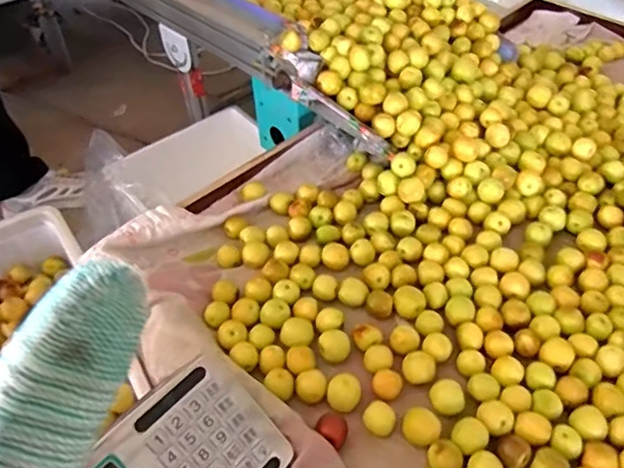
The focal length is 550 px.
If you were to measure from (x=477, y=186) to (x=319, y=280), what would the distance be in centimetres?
29.8

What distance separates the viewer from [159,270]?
2.564 ft

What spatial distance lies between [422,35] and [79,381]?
3.300ft

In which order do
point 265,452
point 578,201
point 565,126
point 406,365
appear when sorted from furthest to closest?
point 565,126, point 578,201, point 406,365, point 265,452

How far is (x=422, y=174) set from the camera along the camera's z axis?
2.836ft

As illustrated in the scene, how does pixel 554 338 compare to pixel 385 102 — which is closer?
pixel 554 338

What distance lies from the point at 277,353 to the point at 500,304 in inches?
11.93

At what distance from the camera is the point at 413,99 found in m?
0.913

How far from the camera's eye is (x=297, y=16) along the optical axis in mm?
1037

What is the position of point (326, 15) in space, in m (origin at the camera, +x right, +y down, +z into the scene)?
(0.027, -0.407, 1.009)

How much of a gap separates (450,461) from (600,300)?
1.016 feet

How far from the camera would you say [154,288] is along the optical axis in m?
0.736

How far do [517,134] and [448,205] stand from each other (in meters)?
0.200

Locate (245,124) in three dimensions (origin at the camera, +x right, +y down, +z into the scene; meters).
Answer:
(-0.159, -0.266, 1.336)

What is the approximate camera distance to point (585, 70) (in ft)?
3.682

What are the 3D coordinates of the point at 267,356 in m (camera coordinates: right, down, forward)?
(-0.053, 0.150, 0.689)

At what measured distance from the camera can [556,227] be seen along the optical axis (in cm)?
81.8

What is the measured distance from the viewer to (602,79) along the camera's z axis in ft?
3.606

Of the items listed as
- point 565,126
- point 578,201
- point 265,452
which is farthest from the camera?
point 565,126

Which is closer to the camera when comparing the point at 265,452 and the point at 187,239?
the point at 265,452

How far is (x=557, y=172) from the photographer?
0.896 meters

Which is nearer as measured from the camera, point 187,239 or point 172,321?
point 172,321

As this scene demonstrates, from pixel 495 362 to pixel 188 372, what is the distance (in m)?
0.369
